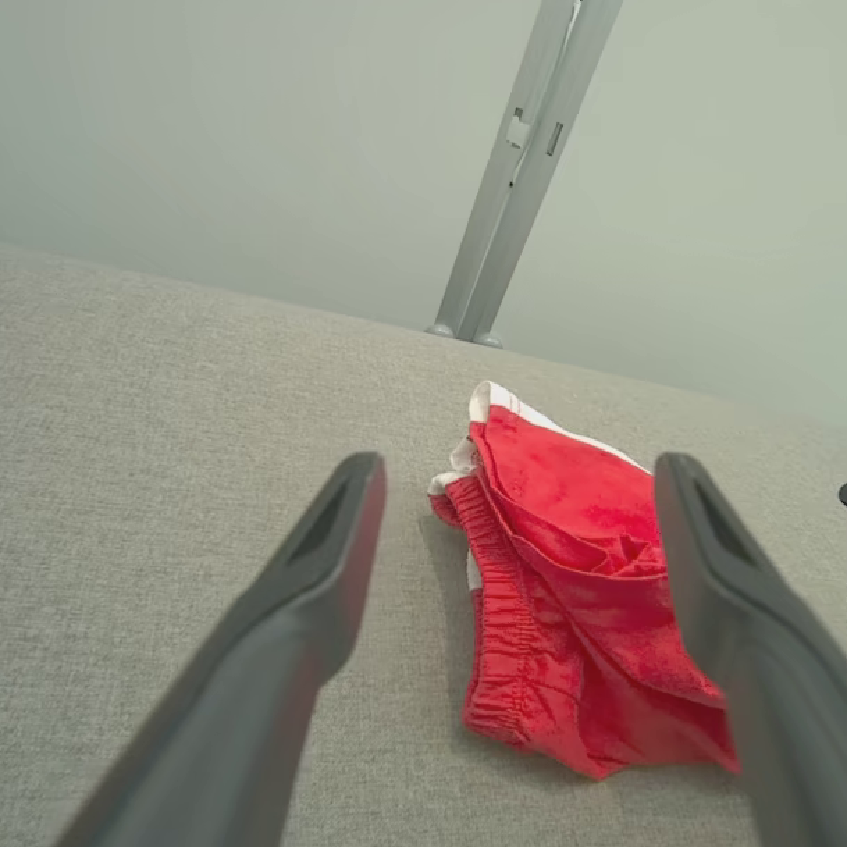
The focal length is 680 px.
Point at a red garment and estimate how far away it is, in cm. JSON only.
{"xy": [591, 693], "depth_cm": 24.9}
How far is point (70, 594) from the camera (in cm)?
23.7
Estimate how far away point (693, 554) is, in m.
0.086
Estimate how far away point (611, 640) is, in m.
0.236
